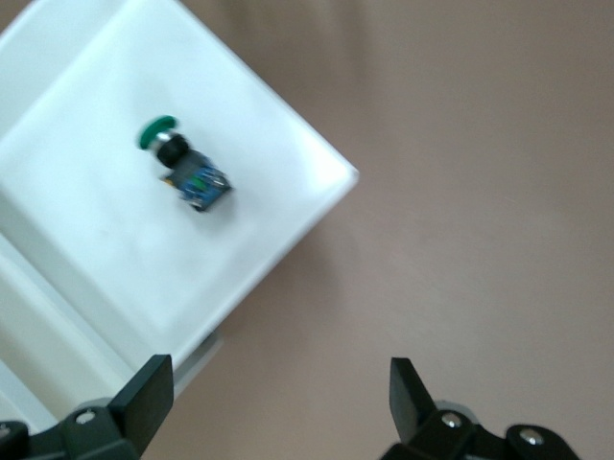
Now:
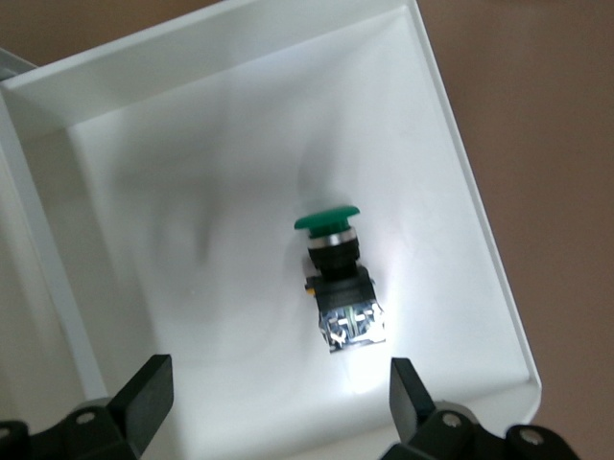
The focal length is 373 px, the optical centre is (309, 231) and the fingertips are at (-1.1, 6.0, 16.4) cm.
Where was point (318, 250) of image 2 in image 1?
[159, 152]
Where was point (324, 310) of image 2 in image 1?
[180, 187]
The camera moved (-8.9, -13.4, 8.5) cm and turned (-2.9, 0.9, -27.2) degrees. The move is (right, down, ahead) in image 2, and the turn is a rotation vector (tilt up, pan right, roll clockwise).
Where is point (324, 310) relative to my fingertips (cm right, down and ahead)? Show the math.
Match in image 1: (180, 187)
Lens distortion: small
Corrected for the turn = (180, 187) rotated by (2.9, -0.9, 27.2) degrees = (212, 112)
Disparity in y = 112 - 310 = -198 px
Pixels from centre = 112 - 231 = -119 px
Depth = (focal length × move down - pixels from centre × move ahead) / disparity = (373 × (-13.4) - (-119) × 8.5) / (-198) = (-4998.2 - (-1011.5)) / (-198) = -3986.7 / (-198) = 20.1 cm
Right of the camera = (x - centre x) × depth / focal length = (324 - 309) × 20.1 / 373 = 0.8 cm
Down from the camera = (y - centre y) × depth / focal length = (310 - 231) × 20.1 / 373 = 4.3 cm
From the fingertips = (right, down, depth) - fingertips = (0.8, 4.3, 20.1) - (-1.1, 6.0, 16.4) = (1.9, -1.7, 3.7) cm
Between the fingers? no
